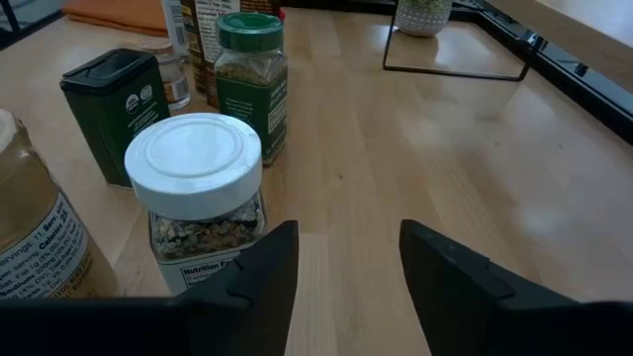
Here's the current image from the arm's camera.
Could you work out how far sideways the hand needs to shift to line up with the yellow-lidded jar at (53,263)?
109 millimetres to the left

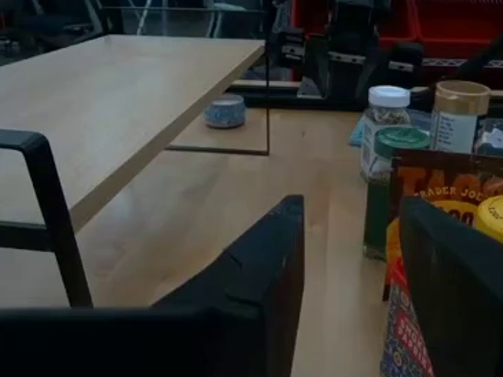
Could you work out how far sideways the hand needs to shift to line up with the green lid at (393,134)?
51 millimetres to the right

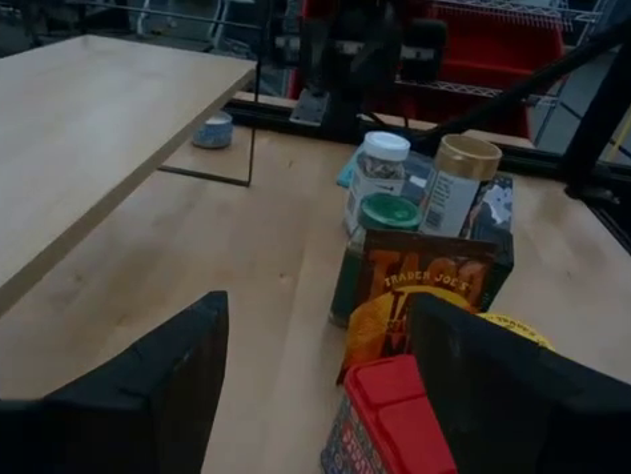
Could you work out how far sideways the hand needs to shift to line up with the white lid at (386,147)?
87 millimetres to the right

